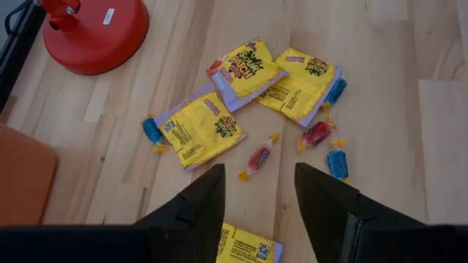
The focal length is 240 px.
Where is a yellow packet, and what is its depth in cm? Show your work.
Pixel: (202, 131)
Edge pixels: (173, 145), (227, 110)
Apparent span = √((227 - 173)² + (145 - 110)²) = 64 px
Physical span ≈ 7.1 cm
Depth = focal length × physical span / apparent span = 240 × 7.1 / 64 = 26.6 cm
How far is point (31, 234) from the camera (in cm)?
3.5
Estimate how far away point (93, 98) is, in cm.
31.1
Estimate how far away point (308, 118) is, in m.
0.249
